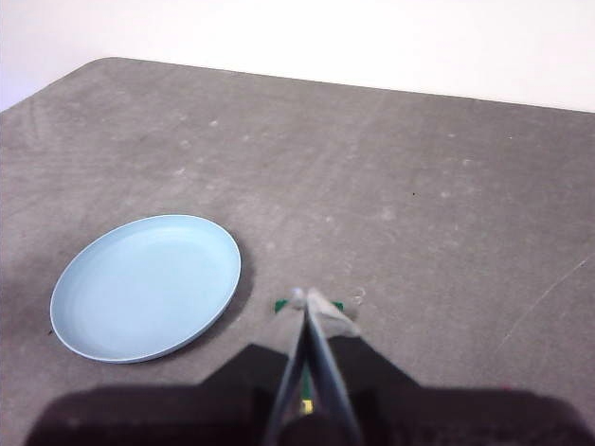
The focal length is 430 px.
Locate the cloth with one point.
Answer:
(279,305)

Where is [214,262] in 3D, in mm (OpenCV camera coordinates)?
(-96, 46, 500)

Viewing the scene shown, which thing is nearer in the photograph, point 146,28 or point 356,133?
point 356,133

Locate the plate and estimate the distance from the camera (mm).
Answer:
(146, 286), 484 mm

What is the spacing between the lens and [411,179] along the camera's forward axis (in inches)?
23.29

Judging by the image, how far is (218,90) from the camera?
83.8 cm

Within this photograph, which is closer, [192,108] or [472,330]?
[472,330]

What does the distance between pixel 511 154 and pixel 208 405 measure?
656 millimetres

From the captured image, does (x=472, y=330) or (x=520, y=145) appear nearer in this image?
(x=472, y=330)

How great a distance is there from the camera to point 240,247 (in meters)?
0.524

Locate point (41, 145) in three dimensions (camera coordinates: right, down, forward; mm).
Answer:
(-431, -131, 732)

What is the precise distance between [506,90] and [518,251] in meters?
0.359

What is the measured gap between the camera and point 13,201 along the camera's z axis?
2.051ft

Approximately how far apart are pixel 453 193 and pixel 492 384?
26.3 centimetres

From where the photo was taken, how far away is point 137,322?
44.9cm

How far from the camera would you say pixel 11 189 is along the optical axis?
64.5 centimetres

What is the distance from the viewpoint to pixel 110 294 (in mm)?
479

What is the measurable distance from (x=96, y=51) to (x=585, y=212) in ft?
3.355

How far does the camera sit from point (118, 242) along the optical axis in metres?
0.529
